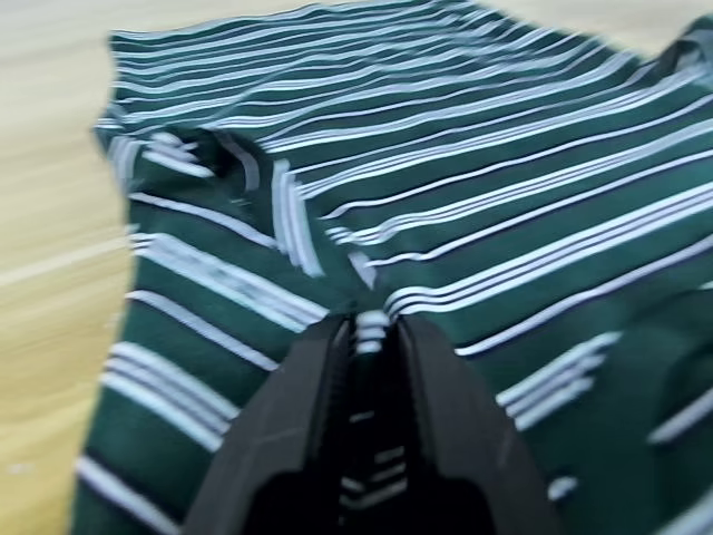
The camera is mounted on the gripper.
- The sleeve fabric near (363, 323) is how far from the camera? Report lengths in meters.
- 0.098m
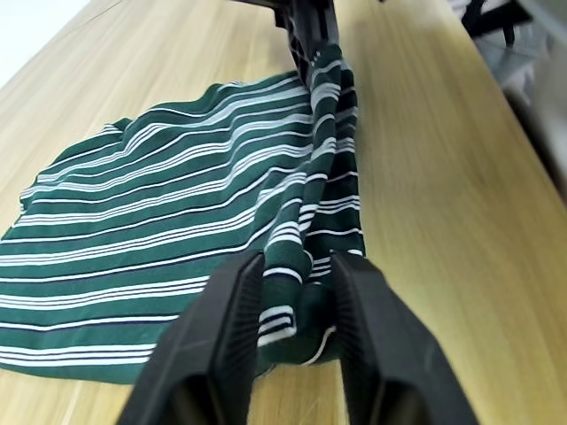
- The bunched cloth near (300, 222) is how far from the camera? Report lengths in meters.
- 0.114m
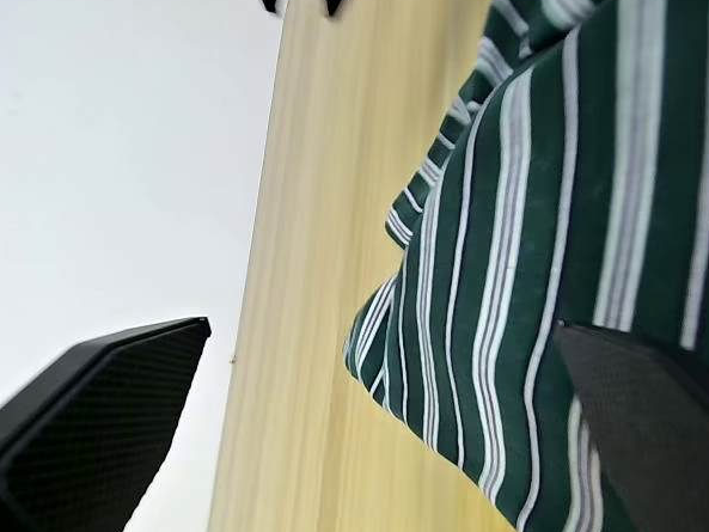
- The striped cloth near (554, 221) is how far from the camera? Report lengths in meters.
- 0.135m
